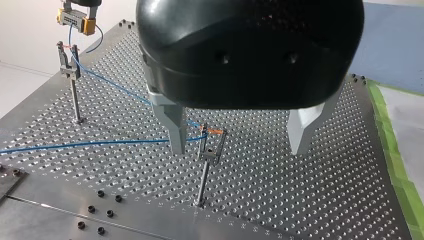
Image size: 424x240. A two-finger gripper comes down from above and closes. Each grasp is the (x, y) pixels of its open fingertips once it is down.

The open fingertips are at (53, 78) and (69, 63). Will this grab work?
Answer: No

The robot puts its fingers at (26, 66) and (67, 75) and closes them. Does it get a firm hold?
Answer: No

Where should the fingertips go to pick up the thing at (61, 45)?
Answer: [[49, 56], [88, 64]]

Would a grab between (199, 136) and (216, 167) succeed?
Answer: Yes

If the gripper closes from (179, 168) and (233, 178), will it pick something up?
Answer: No

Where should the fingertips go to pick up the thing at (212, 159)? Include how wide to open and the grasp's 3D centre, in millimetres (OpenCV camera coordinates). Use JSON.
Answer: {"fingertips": [[191, 149], [227, 155]], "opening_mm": 56, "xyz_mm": [-8, 39, 463]}

